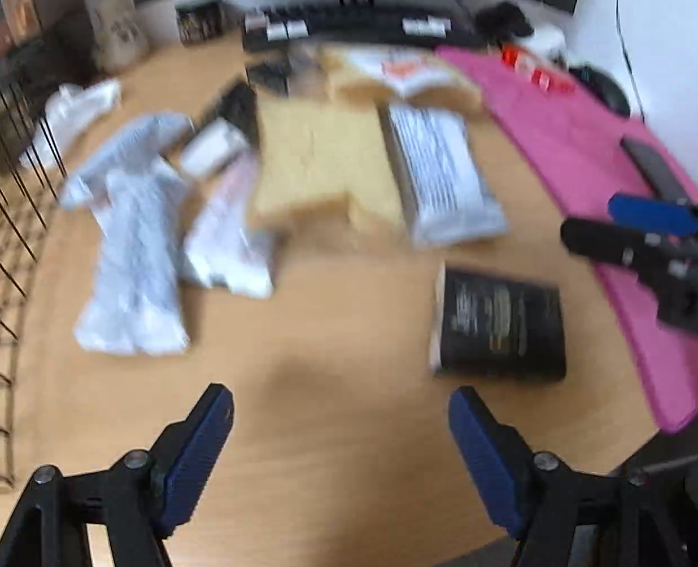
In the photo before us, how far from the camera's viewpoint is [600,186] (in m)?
0.230

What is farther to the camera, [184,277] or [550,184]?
[550,184]

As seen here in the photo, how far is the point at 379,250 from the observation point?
18.4 centimetres

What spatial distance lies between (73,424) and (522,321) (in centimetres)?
22.4

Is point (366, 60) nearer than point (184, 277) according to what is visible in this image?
No

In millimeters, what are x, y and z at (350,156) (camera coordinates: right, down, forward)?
(1, -72, 187)

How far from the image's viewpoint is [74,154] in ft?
0.758

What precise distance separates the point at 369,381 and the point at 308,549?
7.8cm

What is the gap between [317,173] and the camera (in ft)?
0.569

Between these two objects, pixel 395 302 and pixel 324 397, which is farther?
pixel 395 302

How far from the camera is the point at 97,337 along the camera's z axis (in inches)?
5.11

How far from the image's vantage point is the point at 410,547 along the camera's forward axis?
110mm

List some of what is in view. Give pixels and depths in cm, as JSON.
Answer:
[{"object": "small black box", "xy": [501, 325], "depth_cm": 13.9}]

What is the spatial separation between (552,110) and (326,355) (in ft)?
1.132

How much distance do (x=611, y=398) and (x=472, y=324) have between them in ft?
0.342

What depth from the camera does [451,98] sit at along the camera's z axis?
0.717 ft

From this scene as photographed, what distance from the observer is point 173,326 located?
0.469 ft

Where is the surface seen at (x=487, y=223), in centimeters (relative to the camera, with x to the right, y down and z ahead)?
(7.6, -3.3, 17.8)
